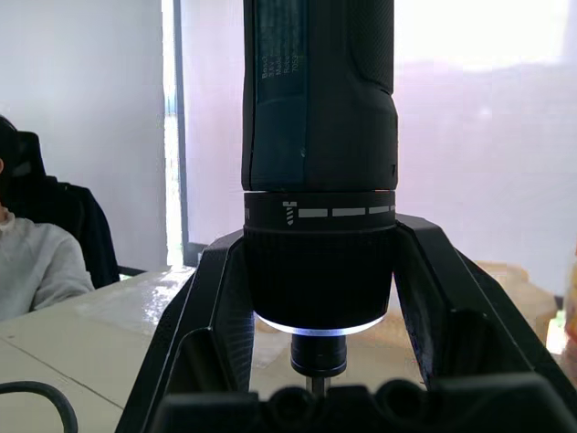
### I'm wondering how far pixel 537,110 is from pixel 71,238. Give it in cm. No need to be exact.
Looks like 122 cm.

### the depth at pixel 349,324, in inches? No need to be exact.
It's about 3 in away.

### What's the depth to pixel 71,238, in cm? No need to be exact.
That's 105 cm.

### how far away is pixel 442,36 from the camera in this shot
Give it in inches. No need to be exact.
The depth is 30 in.

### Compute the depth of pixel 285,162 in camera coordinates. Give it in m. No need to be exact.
It's roughly 0.08 m from the lens.

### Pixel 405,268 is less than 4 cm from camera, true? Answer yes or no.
no

